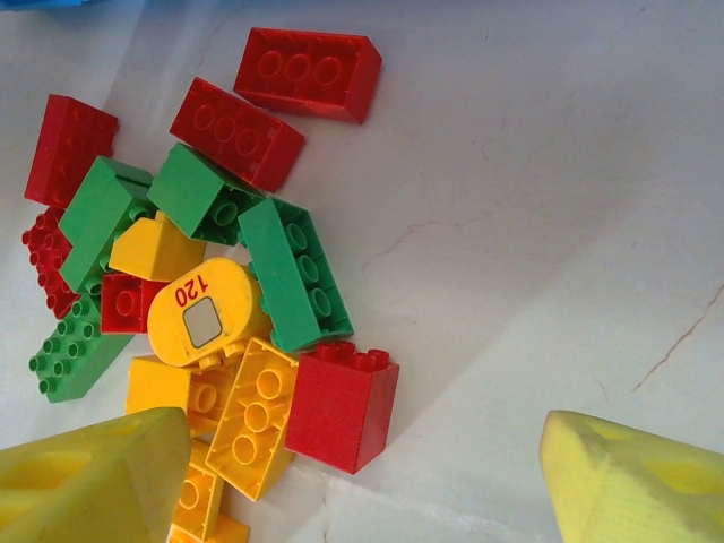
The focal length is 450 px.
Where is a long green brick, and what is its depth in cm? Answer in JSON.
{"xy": [302, 302], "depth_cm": 17.7}
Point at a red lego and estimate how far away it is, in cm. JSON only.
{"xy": [318, 74], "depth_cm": 19.6}
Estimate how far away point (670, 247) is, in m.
0.155
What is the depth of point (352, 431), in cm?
16.4
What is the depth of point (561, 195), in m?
0.170
